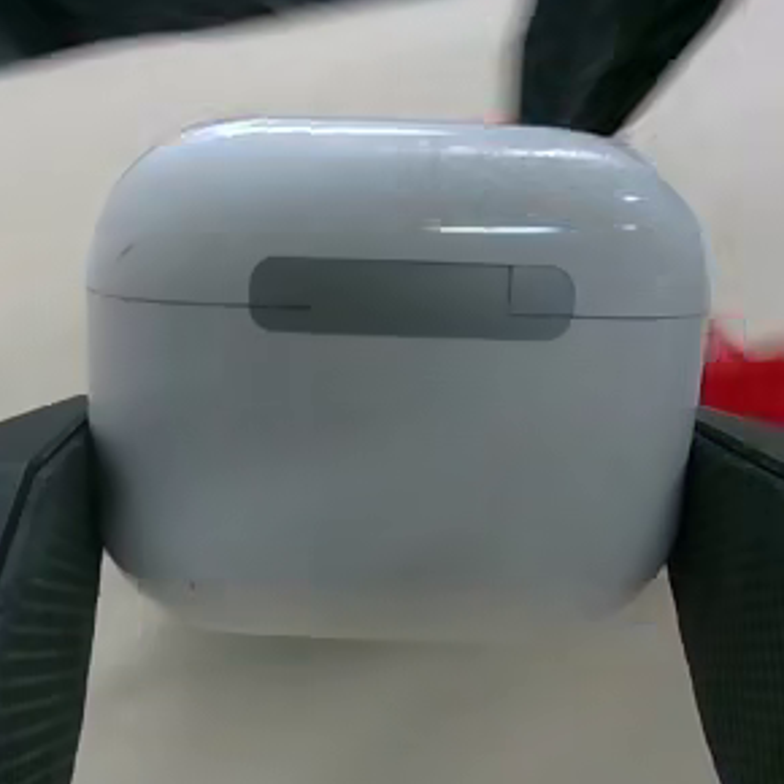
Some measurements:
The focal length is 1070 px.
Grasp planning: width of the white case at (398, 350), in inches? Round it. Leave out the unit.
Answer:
2
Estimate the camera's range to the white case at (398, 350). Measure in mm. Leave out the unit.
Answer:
87
